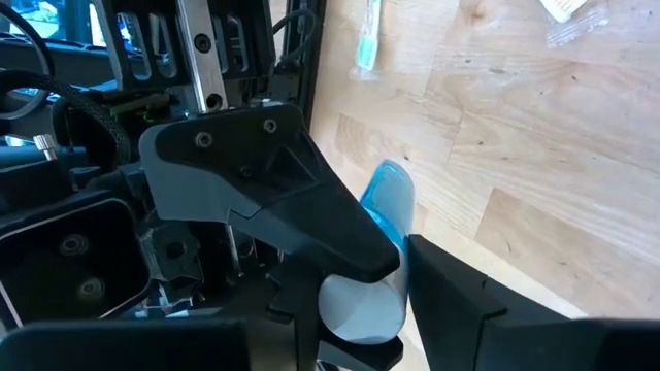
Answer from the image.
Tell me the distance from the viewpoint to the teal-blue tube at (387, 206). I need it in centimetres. Close to 11.5 cm.
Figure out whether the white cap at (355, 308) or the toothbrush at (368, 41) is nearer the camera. The closer one is the white cap.
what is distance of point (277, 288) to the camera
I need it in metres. Roughly 0.070 m.
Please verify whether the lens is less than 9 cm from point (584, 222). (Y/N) N
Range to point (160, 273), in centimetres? Depth: 12.9 cm.
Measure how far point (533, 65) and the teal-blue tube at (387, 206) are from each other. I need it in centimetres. Roughly 17.0 cm in a straight line.
